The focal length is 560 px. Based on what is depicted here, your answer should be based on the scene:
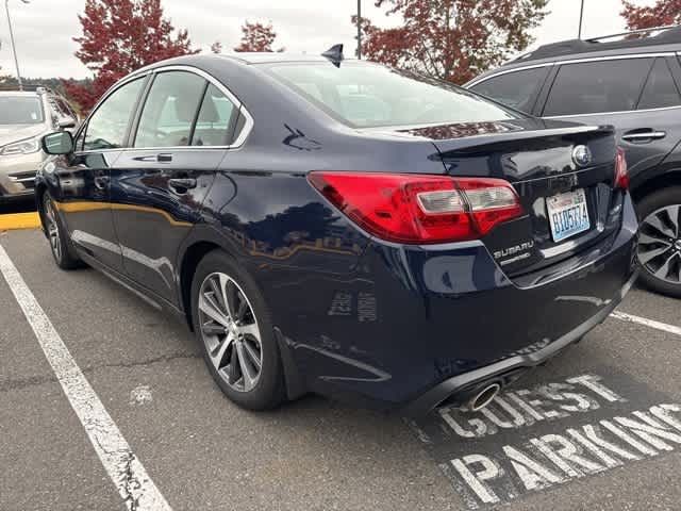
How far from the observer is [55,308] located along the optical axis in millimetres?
4094

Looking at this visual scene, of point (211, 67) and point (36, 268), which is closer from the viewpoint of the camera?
point (211, 67)

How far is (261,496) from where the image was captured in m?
2.09

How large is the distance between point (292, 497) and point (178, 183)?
1.48m

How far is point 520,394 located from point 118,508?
5.95 ft

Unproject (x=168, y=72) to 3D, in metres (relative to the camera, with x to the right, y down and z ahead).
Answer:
(-0.96, -1.02, 3.14)

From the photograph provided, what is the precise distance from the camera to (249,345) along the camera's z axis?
256cm

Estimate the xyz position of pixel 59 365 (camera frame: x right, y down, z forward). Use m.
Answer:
(-1.58, 0.62, 3.17)

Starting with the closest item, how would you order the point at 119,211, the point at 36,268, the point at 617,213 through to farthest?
1. the point at 617,213
2. the point at 119,211
3. the point at 36,268

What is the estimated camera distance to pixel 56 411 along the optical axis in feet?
8.84

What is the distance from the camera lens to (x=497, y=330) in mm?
1913

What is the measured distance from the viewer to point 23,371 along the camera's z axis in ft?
10.2

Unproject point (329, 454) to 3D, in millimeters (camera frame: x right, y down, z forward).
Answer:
(-46, 823, 2338)

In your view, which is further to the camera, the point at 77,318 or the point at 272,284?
the point at 77,318

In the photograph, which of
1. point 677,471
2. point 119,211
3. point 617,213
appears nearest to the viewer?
point 677,471

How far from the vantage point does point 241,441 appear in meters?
2.43

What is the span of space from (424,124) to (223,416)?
1592 mm

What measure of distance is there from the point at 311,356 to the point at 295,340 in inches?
3.5

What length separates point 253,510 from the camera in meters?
2.02

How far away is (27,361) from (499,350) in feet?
8.84

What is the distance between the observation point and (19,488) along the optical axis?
2168 millimetres

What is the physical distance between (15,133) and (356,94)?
6.72 meters
